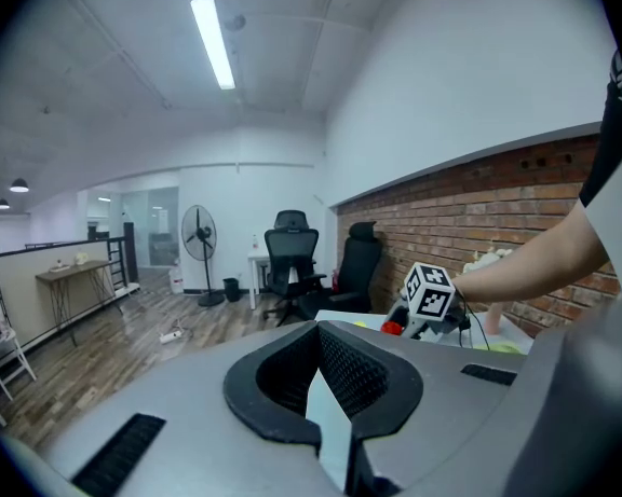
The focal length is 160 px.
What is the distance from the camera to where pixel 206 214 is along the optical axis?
1987 millimetres

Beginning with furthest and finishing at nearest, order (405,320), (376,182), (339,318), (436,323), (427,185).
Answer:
(376,182)
(427,185)
(339,318)
(405,320)
(436,323)

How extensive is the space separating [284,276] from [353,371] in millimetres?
1559

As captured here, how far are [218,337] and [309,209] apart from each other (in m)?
2.156

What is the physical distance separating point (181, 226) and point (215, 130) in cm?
168.6

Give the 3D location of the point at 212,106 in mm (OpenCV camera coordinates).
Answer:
(-1772, -2493, 2053)

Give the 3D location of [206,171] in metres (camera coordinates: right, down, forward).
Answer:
(-1.703, -1.229, 2.253)

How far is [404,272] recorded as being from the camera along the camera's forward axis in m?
1.139

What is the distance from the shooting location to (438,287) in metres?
0.227

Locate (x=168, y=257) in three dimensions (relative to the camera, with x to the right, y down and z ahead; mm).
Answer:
(-2560, 183, 2439)

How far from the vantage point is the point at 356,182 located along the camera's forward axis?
60.29 inches

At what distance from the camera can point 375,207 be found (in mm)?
1504

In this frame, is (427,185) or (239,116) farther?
(239,116)

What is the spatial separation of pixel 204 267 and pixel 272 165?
6.592ft

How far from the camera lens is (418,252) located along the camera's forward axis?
0.994 metres

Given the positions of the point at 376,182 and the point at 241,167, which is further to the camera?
the point at 241,167

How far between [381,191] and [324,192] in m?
1.378

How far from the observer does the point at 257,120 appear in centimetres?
225.4

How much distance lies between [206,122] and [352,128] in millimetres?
2487

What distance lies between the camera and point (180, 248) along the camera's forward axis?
2.321m

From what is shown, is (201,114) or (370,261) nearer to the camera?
(370,261)

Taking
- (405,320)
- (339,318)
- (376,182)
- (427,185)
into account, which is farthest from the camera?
(376,182)

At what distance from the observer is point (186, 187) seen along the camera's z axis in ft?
7.287
